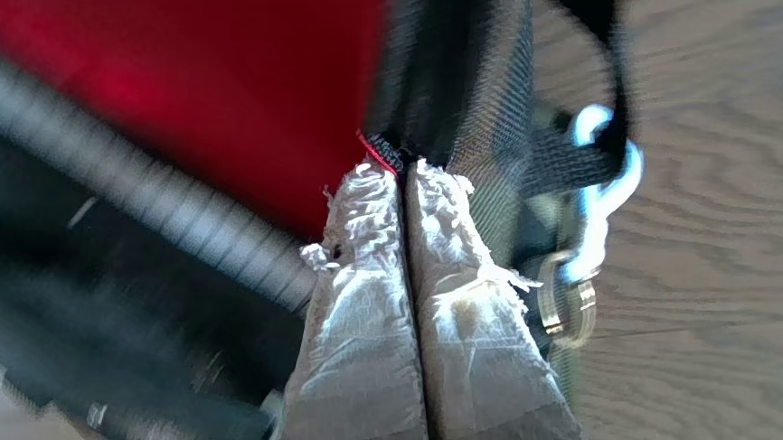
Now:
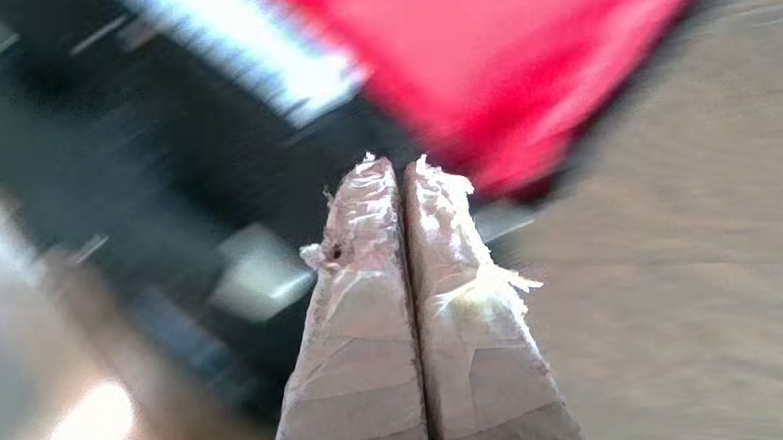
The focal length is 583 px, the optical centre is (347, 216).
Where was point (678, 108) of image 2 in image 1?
[709, 167]
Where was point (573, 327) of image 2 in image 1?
[632, 397]
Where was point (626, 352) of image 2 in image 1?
[695, 415]
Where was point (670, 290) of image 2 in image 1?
[733, 349]
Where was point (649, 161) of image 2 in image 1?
[686, 223]
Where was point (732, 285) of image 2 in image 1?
out of view
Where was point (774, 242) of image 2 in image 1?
out of view
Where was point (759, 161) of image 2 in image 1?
out of view
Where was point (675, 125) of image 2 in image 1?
[709, 184]
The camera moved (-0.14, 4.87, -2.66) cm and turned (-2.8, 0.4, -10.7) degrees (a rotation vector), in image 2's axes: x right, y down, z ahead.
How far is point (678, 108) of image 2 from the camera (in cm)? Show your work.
In image 1: (709, 167)
Lens distortion: small
Corrected for the turn = (709, 167) rotated by (2.8, -0.4, 10.7) degrees = (710, 206)
Disparity in y = 206 - 108 = 98 px
Pixels from centre = 206 - 216 = -10 px
Depth = (focal length × move down - pixels from centre × move ahead) / disparity = (583 × 4.87 - (-10) × (-2.66)) / 98 = (2839.21 - 26.6) / 98 = 2812.61 / 98 = 28.7 cm
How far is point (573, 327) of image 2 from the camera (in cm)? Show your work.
In image 1: (632, 397)
Lens distortion: small
Corrected for the turn = (632, 397) rotated by (2.8, -0.4, 10.7) degrees = (587, 414)
Disparity in y = 414 - 327 = 87 px
Pixels from centre = 414 - 216 = 198 px
Depth = (focal length × move down - pixels from centre × move ahead) / disparity = (583 × 4.87 - 198 × (-2.66)) / 87 = (2839.21 - (-526.68)) / 87 = 3365.89 / 87 = 38.7 cm
